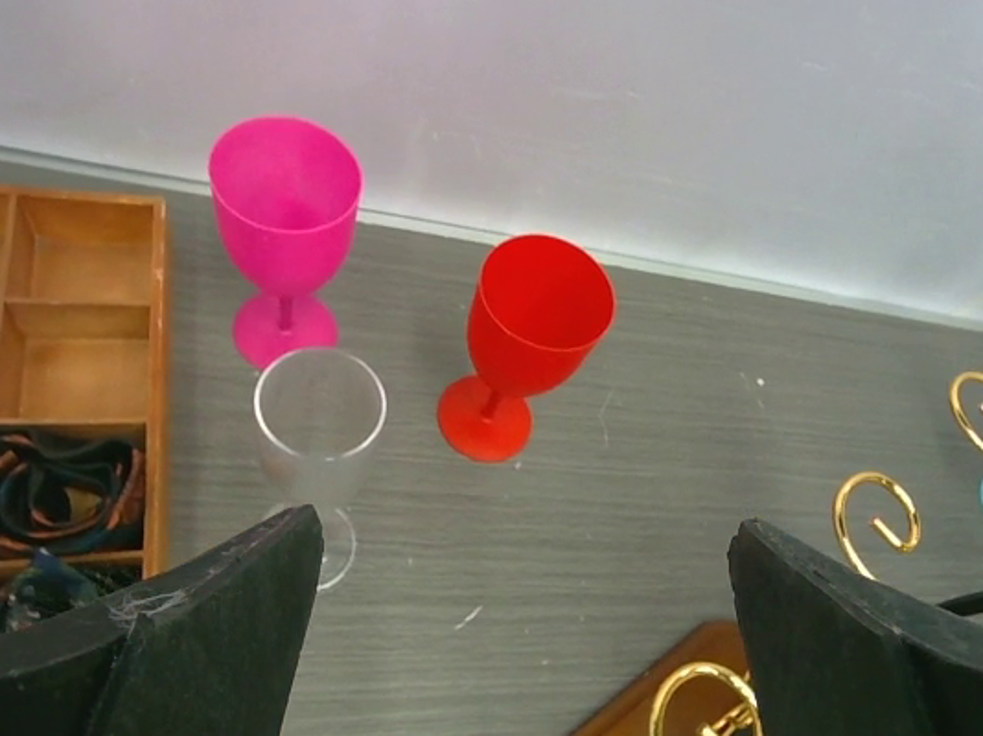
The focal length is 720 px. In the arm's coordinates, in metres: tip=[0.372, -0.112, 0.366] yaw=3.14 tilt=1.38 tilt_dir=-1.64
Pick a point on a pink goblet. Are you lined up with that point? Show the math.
Pink goblet: pixel (286, 179)
Where the gripper would land if lowered straight down: (354, 722)
Error right in the picture ≈ -0.090 m
Error up in the picture ≈ 0.299 m
Picture right, in the arm's axes = (cos(yaw), sin(yaw)) = (cos(3.14), sin(3.14)) = (-1.000, 0.002)
Picture up, in the arm's axes = (-sin(yaw), cos(yaw)) = (-0.002, -1.000)
Move = error right · picture right + error up · picture up = -0.090 · (-1.000, 0.002) + 0.299 · (-0.002, -1.000) = (0.089, -0.299) m
Target = tip + move = (0.372, -0.112) + (0.089, -0.299) = (0.461, -0.411) m
Length of the move = √(0.089² + (-0.299)²) = 0.312 m
Lined up (within 0.02 m)? 0.312 ≥ 0.02, so no
